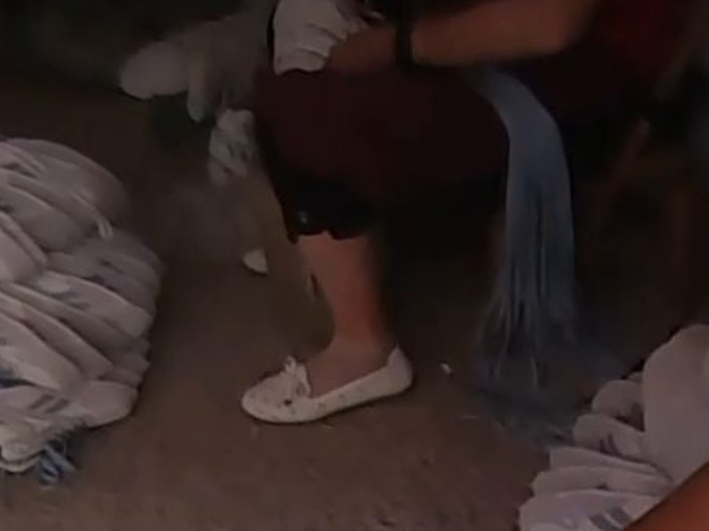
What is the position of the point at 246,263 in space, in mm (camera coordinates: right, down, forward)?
(-187, -3, 1556)

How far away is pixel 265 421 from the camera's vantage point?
1.233 meters

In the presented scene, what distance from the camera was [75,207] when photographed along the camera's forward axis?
131.2cm

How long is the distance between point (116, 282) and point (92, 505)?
33.6cm

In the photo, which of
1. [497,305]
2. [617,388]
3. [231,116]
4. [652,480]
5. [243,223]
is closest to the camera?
[652,480]

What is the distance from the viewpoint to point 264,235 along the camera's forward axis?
153.6cm

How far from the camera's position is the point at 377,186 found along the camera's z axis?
1.149m

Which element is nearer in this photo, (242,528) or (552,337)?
(242,528)

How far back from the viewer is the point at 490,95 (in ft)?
3.559

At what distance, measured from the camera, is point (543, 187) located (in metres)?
1.160

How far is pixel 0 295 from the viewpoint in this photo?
3.981 ft

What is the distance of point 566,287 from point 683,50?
1.078 ft

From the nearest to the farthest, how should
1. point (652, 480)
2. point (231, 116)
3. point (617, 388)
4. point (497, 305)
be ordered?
point (652, 480) → point (617, 388) → point (497, 305) → point (231, 116)

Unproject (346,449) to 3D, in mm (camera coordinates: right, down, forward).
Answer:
(-11, 240, 1181)

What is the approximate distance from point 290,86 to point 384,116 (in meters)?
0.119

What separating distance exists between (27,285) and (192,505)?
0.385m

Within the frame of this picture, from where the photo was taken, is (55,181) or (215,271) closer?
(55,181)

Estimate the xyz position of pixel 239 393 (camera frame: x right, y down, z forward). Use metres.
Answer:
(-0.170, 0.188, 1.321)

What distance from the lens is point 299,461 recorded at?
1.184 m

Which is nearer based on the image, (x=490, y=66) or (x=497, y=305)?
(x=490, y=66)

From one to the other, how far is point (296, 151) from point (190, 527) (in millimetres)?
482

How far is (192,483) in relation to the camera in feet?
3.867

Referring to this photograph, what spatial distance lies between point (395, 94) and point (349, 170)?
0.111m
